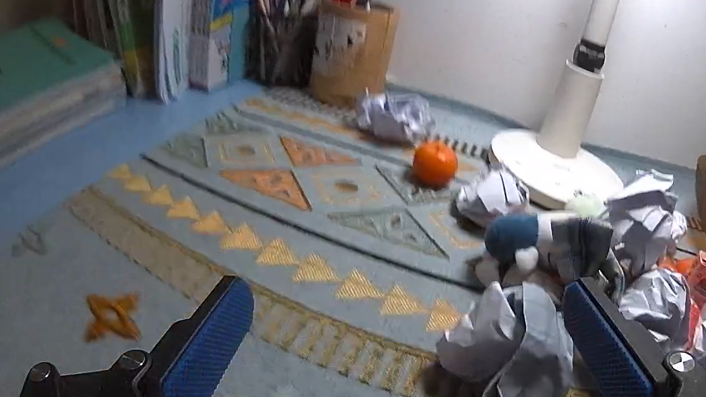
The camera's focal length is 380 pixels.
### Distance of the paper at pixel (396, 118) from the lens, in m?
0.356 m

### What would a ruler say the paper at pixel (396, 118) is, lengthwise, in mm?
76 mm

